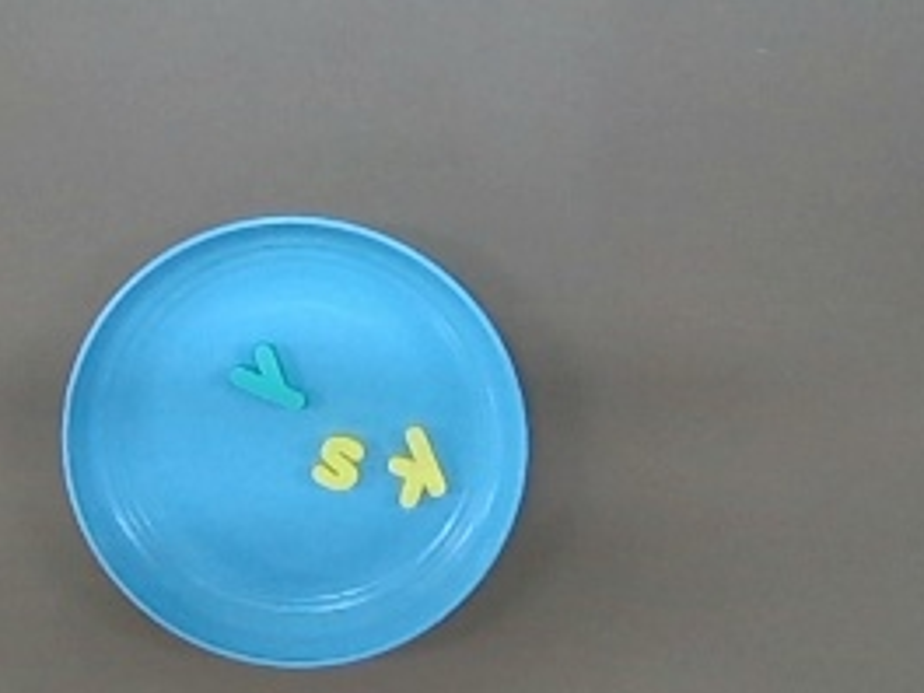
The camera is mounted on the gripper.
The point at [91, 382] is 1.7 cm above the tabletop.
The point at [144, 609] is 2.5 cm above the tabletop.
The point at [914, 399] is 0.0 cm above the tabletop.
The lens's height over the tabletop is 58.2 cm.
